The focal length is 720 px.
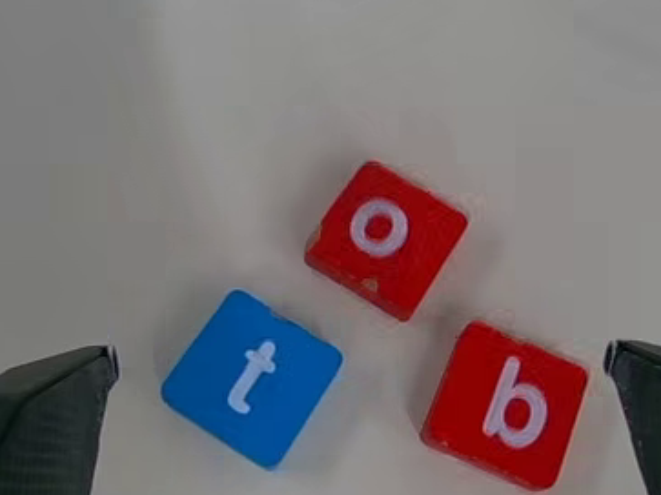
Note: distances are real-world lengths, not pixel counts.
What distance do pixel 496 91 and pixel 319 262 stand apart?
0.270ft

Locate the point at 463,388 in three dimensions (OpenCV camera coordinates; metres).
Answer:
(0.033, 0.035, 0.175)

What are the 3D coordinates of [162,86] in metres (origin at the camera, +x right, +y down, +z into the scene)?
(-0.051, -0.049, 0.225)

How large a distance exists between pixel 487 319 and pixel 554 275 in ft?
0.076

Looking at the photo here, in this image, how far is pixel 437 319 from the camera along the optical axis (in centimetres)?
19.2

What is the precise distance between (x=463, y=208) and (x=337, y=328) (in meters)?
0.051

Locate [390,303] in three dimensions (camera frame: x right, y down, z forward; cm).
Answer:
(1.6, 1.5, 18.5)

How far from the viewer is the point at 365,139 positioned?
0.216 metres

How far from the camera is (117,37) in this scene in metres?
0.232

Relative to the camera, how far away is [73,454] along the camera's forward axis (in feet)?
0.288

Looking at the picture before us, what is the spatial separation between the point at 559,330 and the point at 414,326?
3.9cm

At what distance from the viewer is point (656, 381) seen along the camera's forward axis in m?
0.092

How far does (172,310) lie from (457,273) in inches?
3.08

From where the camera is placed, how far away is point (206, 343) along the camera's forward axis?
17.5 cm

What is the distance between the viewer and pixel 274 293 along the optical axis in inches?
7.65

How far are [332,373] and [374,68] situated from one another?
0.336 feet

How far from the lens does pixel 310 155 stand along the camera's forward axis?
214 millimetres

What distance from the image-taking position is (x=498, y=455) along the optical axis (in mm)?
169
